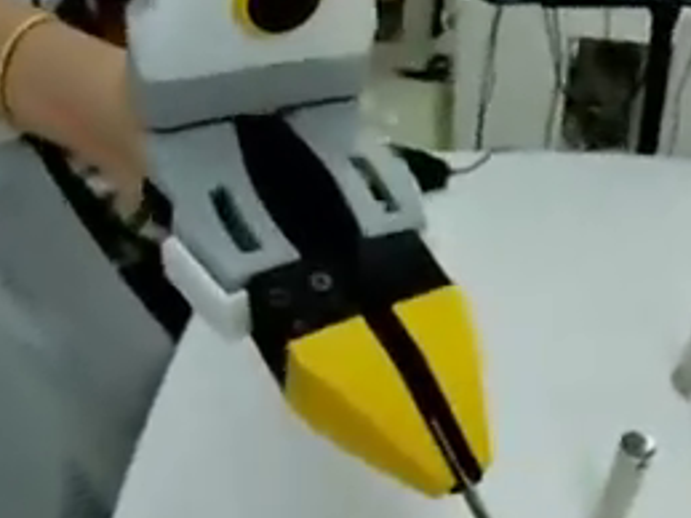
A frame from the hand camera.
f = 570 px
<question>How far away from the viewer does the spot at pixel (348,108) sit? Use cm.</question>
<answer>Maybe 18.6 centimeters.</answer>
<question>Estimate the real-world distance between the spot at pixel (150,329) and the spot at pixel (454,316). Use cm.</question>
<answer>My estimate is 24.6 centimeters.</answer>
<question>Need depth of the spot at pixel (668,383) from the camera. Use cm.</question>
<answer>It's roughly 26.2 centimeters from the lens.</answer>
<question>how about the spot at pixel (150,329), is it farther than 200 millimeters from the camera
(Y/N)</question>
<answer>Y</answer>
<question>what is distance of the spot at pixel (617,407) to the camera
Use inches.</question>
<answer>I'd estimate 10.0 inches.</answer>
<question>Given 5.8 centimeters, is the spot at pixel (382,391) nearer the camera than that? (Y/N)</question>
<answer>N</answer>
